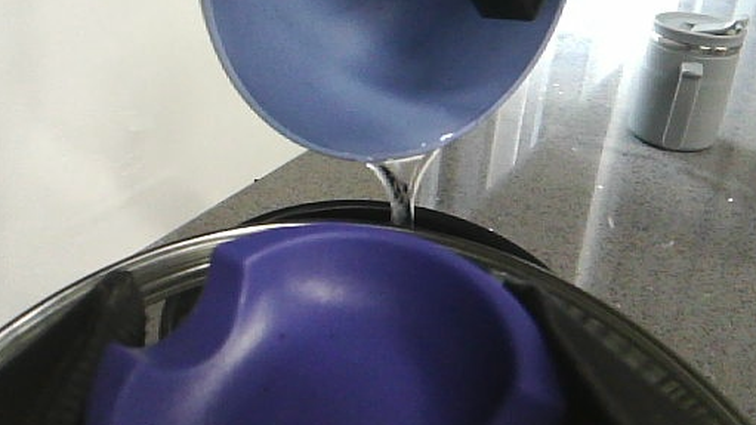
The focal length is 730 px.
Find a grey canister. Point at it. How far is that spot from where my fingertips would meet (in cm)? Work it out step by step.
Where the fingertips would meet: at (321, 327), depth ≈ 11.6 cm
Grey canister: at (688, 67), depth ≈ 70.4 cm
Forward = object depth - fingertip depth = 70.4 - 11.6 = 58.8 cm
Right of the fingertips ≈ 35.0 cm
Down from the fingertips ≈ -8.3 cm
Total distance = sqrt(forward^2 + right^2 + down^2) = sqrt(58.8^2 + 35.0^2 + (-8.3)^2) = 68.9 cm
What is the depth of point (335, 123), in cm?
28.2
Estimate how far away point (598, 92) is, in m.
0.881
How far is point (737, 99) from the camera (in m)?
0.875
